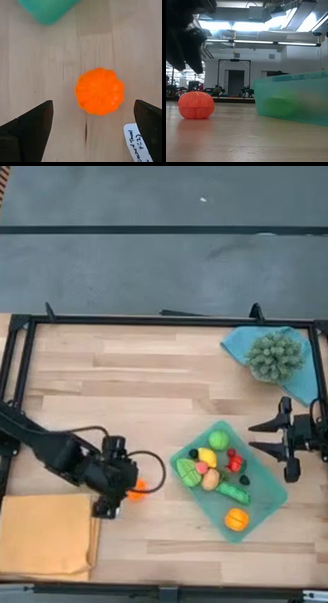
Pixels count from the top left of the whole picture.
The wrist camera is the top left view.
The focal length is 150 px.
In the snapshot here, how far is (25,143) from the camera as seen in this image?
0.06m

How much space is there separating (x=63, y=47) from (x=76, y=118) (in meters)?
0.09

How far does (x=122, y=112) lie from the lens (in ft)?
0.53

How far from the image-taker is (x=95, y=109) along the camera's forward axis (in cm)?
15.0

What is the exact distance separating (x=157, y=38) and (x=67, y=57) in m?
0.11

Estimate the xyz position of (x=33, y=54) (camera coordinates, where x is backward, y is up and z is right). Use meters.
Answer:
(-0.195, 0.036, -0.064)

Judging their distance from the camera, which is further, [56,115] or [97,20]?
[97,20]

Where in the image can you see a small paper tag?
(138, 141)

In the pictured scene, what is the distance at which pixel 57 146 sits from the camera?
15.8 cm

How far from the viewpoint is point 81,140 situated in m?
0.16

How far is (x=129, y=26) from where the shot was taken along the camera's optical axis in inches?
7.54

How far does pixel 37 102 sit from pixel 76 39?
9.6 centimetres

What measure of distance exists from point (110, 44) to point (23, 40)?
4.66 inches

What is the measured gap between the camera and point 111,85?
5.90 inches

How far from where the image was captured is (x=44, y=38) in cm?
19.8

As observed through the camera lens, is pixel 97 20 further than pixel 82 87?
Yes

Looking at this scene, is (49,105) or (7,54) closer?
(49,105)

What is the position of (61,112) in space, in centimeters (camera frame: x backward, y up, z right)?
(-16.7, -3.6, -2.3)
